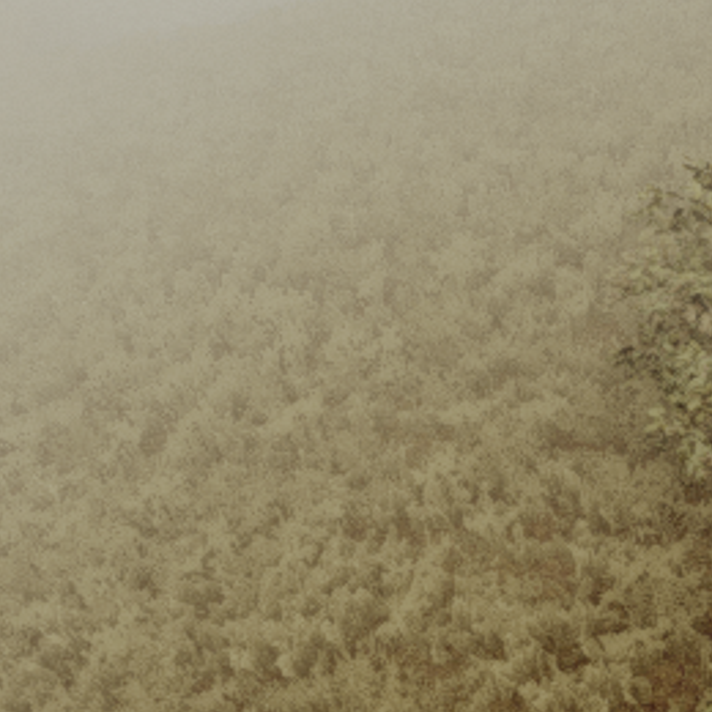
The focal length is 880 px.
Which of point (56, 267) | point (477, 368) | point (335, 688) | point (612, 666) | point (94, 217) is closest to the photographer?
point (612, 666)

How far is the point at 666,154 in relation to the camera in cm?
1121

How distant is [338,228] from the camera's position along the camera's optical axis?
12.2 m

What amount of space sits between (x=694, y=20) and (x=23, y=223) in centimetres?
1113

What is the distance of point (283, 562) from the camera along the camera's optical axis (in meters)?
6.90

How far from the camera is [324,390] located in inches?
363

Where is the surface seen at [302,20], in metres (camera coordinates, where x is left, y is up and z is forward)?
(1.13, 7.12, 19.42)

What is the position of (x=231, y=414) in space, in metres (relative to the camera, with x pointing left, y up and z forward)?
(1.31, -0.65, 9.30)

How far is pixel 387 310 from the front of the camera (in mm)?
9961

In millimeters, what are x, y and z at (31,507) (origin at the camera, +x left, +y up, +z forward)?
(3413, -1631, 9220)

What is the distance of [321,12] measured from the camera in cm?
2020

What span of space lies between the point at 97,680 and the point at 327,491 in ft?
7.90

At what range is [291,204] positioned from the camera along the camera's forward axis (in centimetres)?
1276

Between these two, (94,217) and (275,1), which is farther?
(275,1)

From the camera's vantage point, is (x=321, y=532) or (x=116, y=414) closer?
(x=321, y=532)

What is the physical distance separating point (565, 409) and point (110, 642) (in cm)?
417

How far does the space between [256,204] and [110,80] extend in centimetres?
972

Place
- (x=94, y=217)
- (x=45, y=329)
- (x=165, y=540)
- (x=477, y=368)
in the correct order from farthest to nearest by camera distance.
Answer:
(x=94, y=217) > (x=45, y=329) > (x=477, y=368) > (x=165, y=540)

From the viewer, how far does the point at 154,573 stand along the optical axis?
293 inches

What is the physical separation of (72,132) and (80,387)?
33.1ft

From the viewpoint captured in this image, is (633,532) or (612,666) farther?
(633,532)

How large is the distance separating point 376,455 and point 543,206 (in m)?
3.83

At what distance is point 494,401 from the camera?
795 centimetres
